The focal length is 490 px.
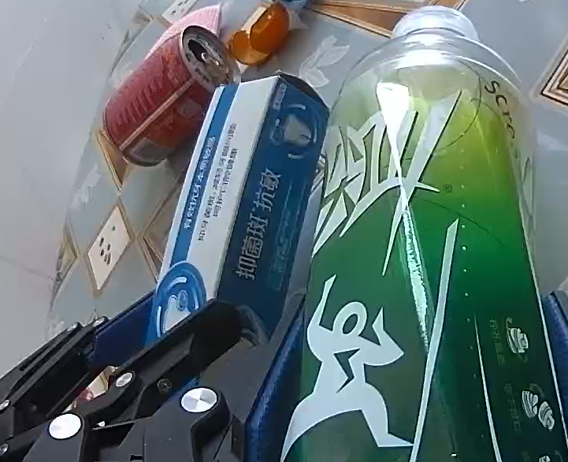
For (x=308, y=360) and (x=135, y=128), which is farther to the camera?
(x=135, y=128)

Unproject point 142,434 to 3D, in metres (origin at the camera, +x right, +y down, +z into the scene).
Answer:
(-0.029, 0.038, 0.085)

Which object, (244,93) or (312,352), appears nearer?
(312,352)

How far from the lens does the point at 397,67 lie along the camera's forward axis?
0.421 ft

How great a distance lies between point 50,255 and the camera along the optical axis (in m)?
0.517

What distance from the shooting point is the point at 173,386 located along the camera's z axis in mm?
154

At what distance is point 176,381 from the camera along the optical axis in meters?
0.155

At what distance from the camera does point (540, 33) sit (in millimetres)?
175

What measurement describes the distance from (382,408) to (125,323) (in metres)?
0.155

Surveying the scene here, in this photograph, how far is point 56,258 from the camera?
523 mm

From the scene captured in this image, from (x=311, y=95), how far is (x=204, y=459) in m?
0.149

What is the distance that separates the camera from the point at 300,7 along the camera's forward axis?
0.320m

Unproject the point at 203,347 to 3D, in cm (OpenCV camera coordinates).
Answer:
(-3.0, 4.0, 16.5)

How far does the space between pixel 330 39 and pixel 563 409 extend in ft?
0.847

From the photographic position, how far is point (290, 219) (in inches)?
7.43

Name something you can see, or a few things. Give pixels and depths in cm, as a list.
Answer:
- green-labelled plastic bottle [421, 299]: 8.8 cm

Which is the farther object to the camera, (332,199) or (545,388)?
(332,199)

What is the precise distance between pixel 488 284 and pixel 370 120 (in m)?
0.054
